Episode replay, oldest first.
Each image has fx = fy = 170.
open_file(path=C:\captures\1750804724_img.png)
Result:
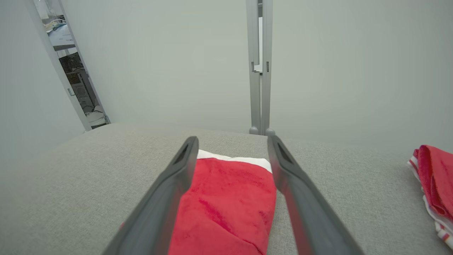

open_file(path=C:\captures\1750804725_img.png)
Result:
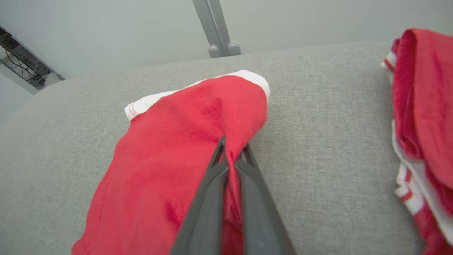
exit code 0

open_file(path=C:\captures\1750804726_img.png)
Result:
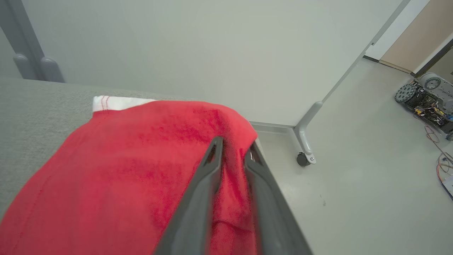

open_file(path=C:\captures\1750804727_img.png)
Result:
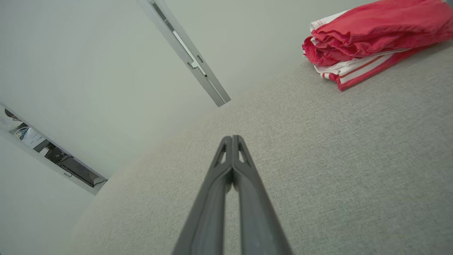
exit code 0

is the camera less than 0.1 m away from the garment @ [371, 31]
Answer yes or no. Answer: no
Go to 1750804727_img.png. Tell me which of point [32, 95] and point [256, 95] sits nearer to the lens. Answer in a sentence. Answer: Weighing point [32, 95] against point [256, 95] for camera distance, the nearer is point [256, 95].
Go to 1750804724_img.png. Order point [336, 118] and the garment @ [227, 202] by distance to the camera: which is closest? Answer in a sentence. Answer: In the depth comparison of point [336, 118] and the garment @ [227, 202], the closer one is the garment @ [227, 202].
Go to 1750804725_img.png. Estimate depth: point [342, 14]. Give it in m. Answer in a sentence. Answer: The camera is separated from point [342, 14] by 0.425 m.
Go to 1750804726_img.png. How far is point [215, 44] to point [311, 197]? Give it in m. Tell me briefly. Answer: Straight-line distance, point [215, 44] to point [311, 197]: 0.726 m.
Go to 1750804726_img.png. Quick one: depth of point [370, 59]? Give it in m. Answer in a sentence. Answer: From the lens, point [370, 59] is about 2.437 m away.
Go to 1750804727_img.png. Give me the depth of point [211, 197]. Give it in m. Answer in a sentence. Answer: The distance from the camera to point [211, 197] is 0.067 m.
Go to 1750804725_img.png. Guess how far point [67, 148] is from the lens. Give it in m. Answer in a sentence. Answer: Judging by eye, point [67, 148] is 0.253 m from the camera.
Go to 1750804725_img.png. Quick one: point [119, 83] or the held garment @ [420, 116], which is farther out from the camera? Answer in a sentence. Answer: From the camera's viewpoint, the farther of the held garment @ [420, 116] and point [119, 83] is point [119, 83].
